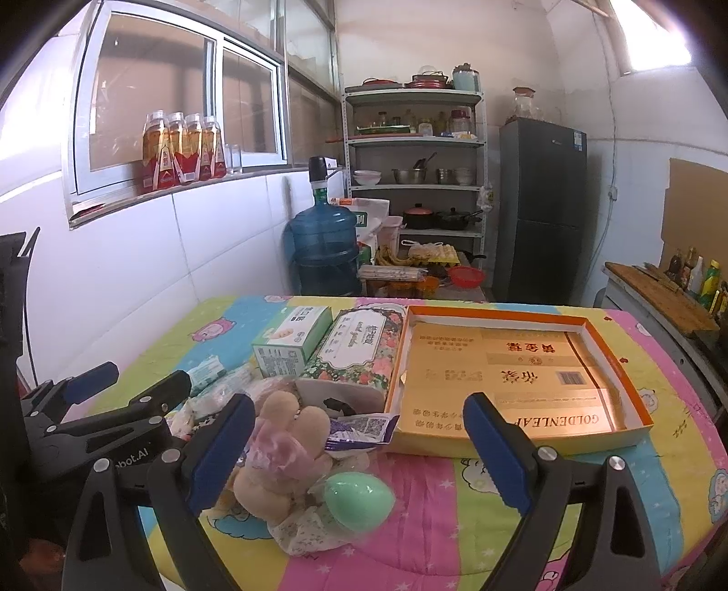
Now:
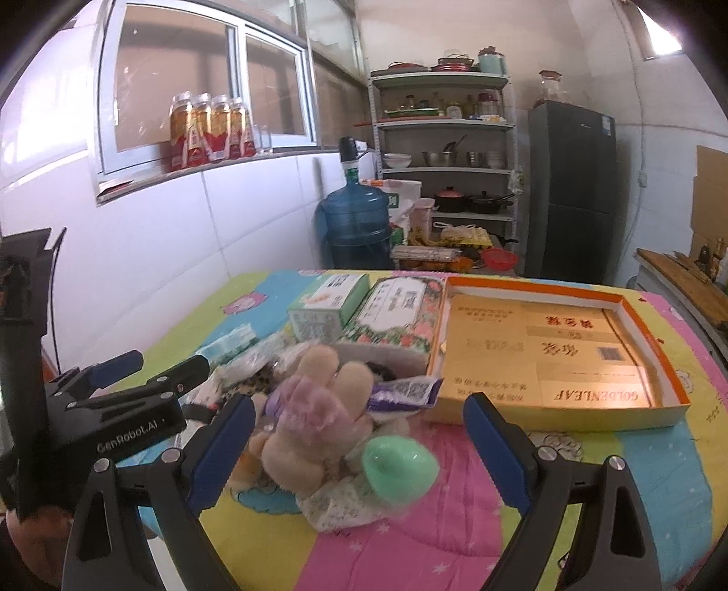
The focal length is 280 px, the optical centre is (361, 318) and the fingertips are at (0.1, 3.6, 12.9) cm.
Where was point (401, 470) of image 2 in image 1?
[358, 504]
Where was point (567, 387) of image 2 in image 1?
[525, 414]
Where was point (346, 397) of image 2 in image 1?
[305, 439]
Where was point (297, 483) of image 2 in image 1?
[267, 513]
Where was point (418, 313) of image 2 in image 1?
[377, 349]
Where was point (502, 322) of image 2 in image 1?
[462, 350]
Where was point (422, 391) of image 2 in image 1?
[379, 428]
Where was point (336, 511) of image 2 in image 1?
[303, 537]
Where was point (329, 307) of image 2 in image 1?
[292, 343]
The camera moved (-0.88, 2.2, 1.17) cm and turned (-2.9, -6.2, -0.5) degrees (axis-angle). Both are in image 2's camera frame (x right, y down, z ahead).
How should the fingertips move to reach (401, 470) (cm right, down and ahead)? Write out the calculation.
Match in image 1: (358, 504)
Lens distortion: too large to triangulate
Depth ≈ 13.3 cm
Right of the camera ≈ 2.2 cm
Down from the camera ≈ 8.2 cm
From the fingertips = (right, down, depth) − fingertips = (2.2, 8.2, 13.3) − (0.1, 3.6, 12.9) = (2.1, 4.6, 0.4) cm
Is that point where the fingertips would close? no
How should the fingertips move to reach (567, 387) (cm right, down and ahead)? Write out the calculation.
Match in image 1: (525, 414)
Lens distortion: too large to triangulate
Depth ≈ 21.6 cm
Right of the camera ≈ 20.6 cm
Down from the camera ≈ 6.9 cm
From the fingertips = (right, down, depth) − fingertips = (20.6, 6.9, 21.6) − (0.1, 3.6, 12.9) = (20.5, 3.3, 8.7) cm
Is that point where the fingertips would close? no
